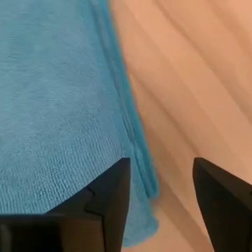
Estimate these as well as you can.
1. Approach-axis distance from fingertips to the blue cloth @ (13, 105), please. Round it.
5 cm or so.
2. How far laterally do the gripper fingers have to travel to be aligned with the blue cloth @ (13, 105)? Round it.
Estimate: 10 cm to the left.
